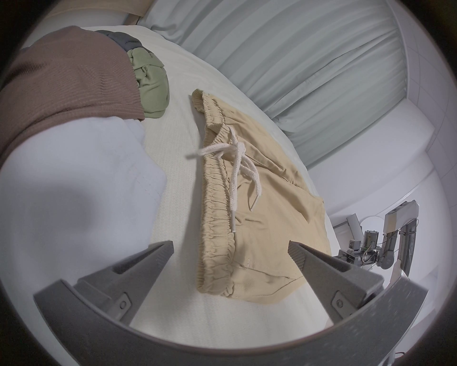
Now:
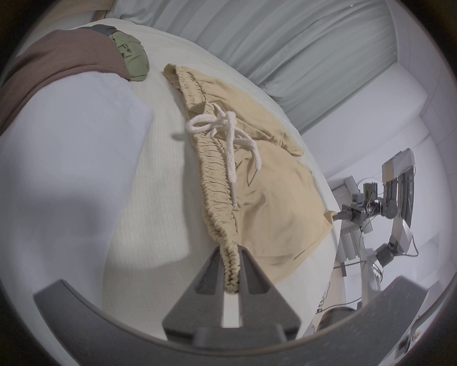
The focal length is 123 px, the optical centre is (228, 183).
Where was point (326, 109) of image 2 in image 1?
[335, 147]
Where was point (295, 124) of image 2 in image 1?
[303, 159]
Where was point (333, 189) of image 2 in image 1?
[335, 226]
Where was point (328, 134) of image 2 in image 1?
[335, 171]
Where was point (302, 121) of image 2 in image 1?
[310, 156]
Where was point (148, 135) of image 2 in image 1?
[158, 210]
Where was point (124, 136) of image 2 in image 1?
[129, 232]
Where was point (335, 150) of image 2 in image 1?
[340, 187]
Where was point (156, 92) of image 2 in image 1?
[171, 139]
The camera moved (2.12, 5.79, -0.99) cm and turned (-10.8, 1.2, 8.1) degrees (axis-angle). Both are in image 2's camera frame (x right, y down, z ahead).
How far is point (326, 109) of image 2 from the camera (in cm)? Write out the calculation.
In image 1: (335, 147)
Lens distortion: too large to triangulate
Depth ~ 140.0 cm
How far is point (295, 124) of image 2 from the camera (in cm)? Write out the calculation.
In image 1: (303, 159)
Lens distortion: too large to triangulate
Depth ~ 167.7 cm
